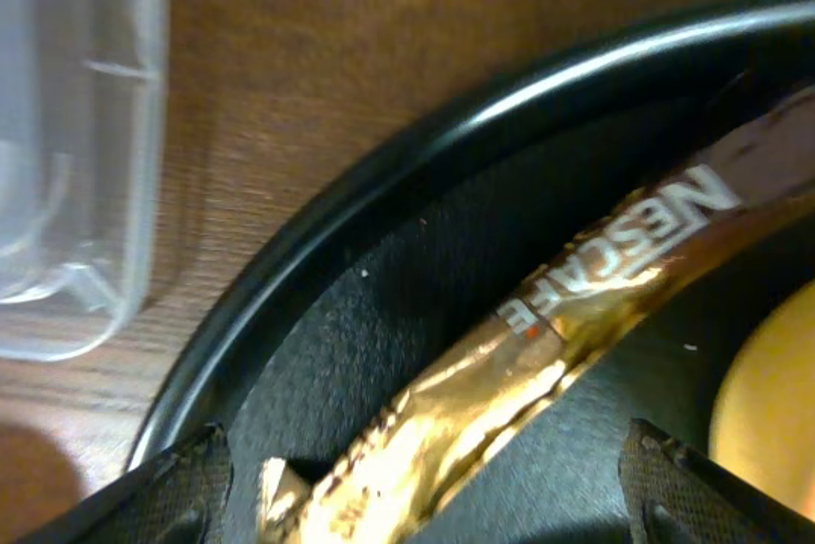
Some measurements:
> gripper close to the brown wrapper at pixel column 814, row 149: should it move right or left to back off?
left
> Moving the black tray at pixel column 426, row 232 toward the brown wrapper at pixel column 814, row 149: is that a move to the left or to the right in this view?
right
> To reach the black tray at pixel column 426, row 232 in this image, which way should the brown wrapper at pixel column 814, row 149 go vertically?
down
